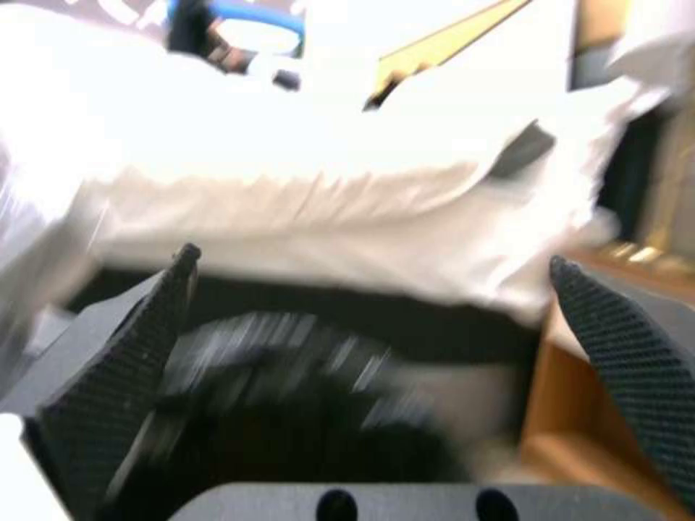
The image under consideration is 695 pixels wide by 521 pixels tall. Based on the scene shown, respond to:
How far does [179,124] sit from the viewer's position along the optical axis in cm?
50.6

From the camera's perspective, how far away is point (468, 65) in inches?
57.90

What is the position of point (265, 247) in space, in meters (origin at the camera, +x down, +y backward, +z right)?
(-0.019, -0.572, -0.134)

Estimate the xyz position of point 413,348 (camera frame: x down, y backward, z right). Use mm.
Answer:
(138, -755, 141)

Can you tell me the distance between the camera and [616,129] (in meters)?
0.95

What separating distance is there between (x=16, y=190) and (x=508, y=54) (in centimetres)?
142.5

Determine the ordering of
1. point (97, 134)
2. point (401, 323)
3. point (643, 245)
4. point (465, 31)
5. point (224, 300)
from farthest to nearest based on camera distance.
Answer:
point (465, 31)
point (643, 245)
point (401, 323)
point (224, 300)
point (97, 134)

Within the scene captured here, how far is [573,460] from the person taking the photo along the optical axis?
2.672 feet

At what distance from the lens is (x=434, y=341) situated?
2.536ft

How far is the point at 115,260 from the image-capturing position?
1.638 ft

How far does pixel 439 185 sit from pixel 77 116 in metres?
0.59

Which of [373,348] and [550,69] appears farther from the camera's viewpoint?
[550,69]

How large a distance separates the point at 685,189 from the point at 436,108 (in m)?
0.66

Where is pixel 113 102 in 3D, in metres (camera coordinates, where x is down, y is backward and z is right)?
(-0.176, -0.506, -0.342)

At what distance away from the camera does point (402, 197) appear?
0.64 metres

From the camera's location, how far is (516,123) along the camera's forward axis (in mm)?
812

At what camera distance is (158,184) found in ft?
1.57

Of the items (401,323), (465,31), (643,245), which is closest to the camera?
(401,323)

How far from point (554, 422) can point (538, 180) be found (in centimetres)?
48.2

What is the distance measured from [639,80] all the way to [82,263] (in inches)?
46.42

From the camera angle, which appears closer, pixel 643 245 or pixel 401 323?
pixel 401 323

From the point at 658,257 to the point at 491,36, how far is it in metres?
0.92
